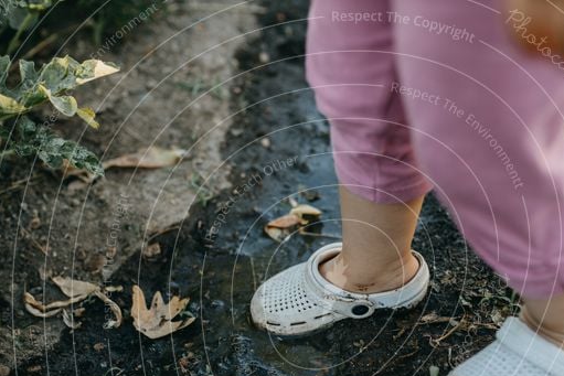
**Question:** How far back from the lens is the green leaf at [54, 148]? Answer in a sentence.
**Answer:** The green leaf at [54, 148] appears at a camera distance of 82.8 centimetres.

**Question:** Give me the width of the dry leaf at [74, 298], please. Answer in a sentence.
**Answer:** To fit around the dry leaf at [74, 298], the fingers should spread 4.5 centimetres.

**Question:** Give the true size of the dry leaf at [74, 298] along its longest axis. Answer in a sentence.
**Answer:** The estimated length of the dry leaf at [74, 298] is 8.9 centimetres.

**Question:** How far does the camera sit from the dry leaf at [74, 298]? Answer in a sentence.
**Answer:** From the lens, the dry leaf at [74, 298] is about 92.9 centimetres away.

